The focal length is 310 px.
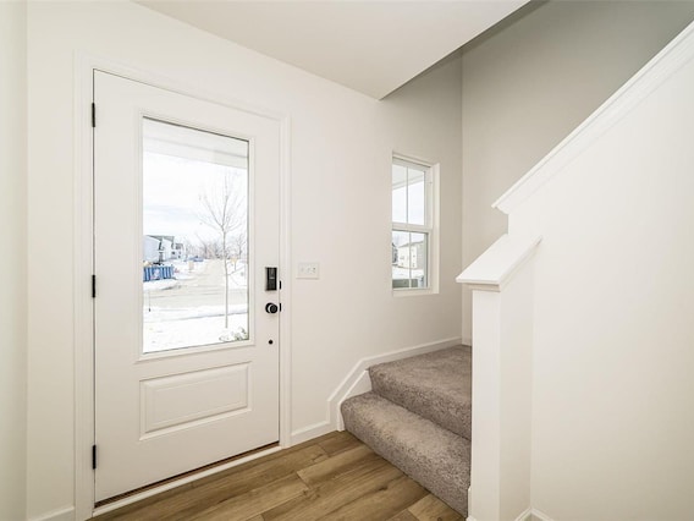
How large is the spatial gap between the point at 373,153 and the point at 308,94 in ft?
2.14

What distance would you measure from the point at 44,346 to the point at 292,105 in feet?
6.14

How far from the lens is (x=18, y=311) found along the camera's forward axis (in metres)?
1.25

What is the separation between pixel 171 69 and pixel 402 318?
91.6 inches

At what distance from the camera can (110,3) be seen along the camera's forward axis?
152 cm

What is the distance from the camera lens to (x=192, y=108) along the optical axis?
173 cm

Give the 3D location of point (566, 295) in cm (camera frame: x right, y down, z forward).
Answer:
(95, 15, 135)

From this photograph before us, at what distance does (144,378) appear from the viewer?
161cm

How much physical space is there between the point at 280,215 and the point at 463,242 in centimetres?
197

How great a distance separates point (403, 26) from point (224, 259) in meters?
1.67

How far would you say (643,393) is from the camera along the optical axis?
1184 millimetres

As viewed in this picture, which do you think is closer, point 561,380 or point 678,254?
point 678,254

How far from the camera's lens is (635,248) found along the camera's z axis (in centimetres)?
119

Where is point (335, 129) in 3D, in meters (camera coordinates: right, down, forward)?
(-0.09, -0.96, 2.27)

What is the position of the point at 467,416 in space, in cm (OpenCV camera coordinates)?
(67, 87, 173)

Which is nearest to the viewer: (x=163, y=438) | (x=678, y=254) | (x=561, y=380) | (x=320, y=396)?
(x=678, y=254)

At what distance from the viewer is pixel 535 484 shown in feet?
4.75

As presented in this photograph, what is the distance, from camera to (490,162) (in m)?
2.98

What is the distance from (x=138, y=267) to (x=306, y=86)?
157 centimetres

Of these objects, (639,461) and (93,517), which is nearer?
(639,461)

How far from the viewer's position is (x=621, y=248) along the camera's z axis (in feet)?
4.00

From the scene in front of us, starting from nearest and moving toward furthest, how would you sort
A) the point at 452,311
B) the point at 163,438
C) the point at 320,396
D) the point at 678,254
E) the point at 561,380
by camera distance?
the point at 678,254 < the point at 561,380 < the point at 163,438 < the point at 320,396 < the point at 452,311

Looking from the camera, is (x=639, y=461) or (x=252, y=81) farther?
(x=252, y=81)
